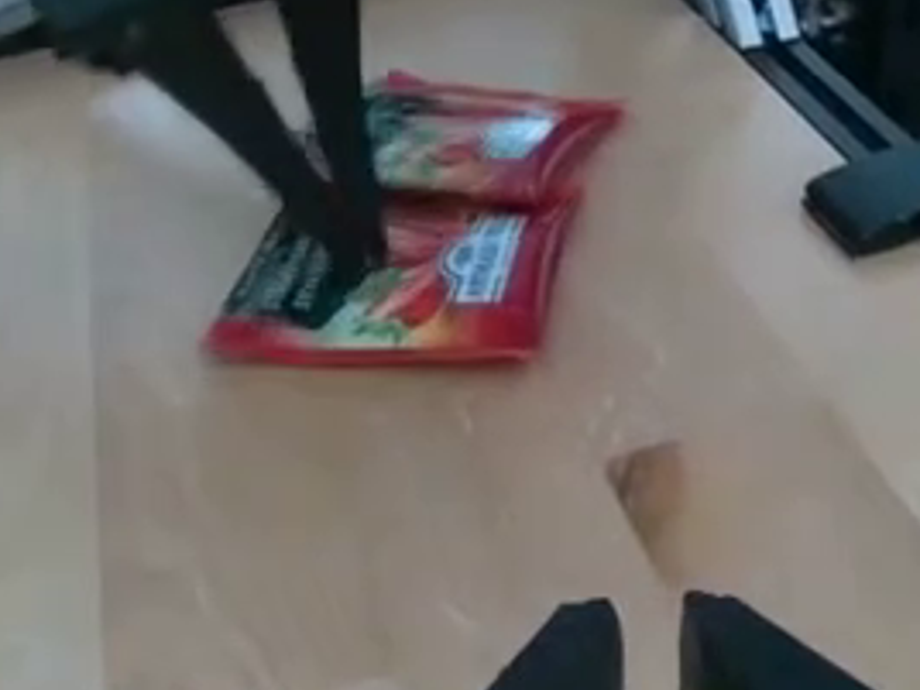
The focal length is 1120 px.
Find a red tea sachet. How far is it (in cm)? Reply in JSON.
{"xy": [444, 310], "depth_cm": 24.0}
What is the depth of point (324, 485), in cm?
21.3
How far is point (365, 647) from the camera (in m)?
0.186
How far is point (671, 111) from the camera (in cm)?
30.1
